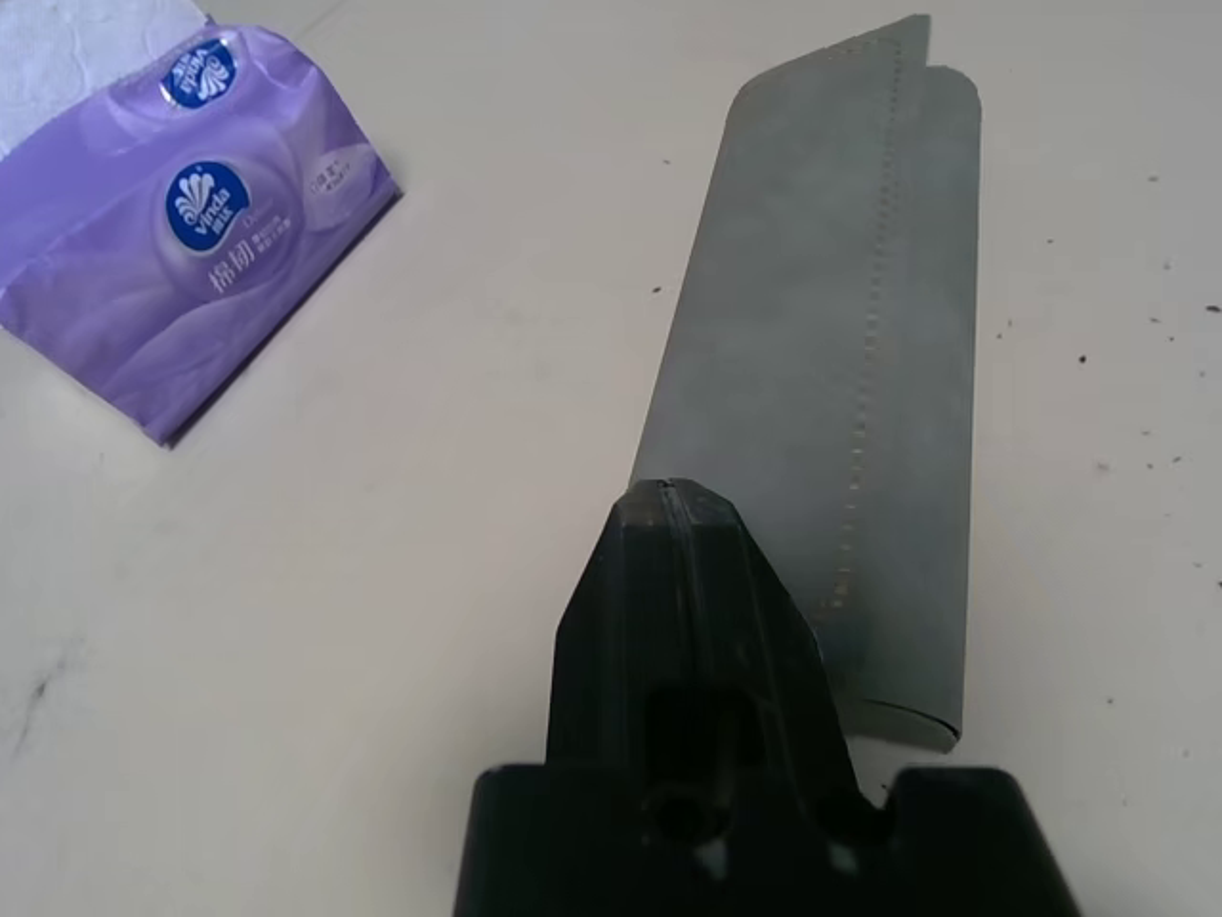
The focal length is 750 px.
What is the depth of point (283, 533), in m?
0.20
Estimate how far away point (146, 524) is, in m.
0.21
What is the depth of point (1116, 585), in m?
0.13
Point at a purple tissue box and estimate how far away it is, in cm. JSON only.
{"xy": [193, 230], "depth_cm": 20.9}
